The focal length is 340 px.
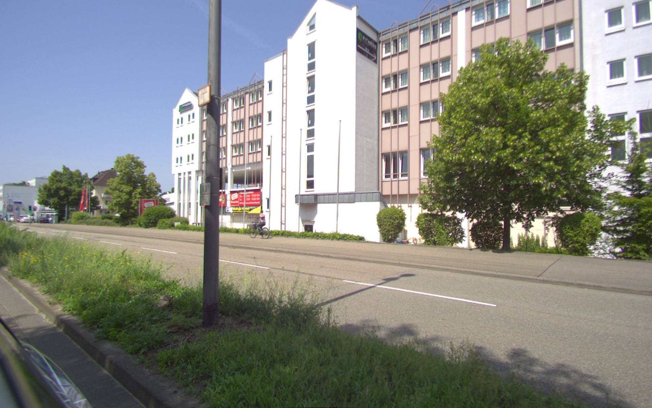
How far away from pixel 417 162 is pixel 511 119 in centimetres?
1306

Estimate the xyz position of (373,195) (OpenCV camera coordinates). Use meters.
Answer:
(3.81, -0.51, 24.66)

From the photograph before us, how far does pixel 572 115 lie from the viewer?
1255 cm

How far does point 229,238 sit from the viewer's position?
2290 cm

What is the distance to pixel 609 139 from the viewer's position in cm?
1294

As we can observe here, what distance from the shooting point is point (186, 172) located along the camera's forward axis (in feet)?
161

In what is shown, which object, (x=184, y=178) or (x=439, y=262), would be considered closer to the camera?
(x=439, y=262)

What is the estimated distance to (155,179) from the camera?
45.1 m

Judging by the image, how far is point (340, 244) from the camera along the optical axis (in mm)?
17361

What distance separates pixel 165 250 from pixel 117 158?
109 feet

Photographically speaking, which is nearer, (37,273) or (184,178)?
(37,273)

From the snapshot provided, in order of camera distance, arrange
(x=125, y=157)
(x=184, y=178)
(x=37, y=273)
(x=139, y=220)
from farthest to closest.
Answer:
(x=184, y=178) → (x=125, y=157) → (x=139, y=220) → (x=37, y=273)

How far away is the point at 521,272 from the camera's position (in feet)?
30.8

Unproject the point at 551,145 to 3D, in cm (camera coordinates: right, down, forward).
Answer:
(817, -199, 1201)

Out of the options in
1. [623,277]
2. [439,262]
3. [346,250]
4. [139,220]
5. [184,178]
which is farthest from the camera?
[184,178]

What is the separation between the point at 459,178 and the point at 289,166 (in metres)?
18.1

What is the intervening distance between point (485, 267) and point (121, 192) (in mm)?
43160

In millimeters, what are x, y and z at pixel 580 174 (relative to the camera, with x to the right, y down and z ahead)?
(8796, -926, 11466)

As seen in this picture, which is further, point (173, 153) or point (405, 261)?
point (173, 153)

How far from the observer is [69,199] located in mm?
61911

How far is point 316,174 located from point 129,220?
86.9 ft

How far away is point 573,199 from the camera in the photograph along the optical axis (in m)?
13.5

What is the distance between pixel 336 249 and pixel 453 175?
602cm
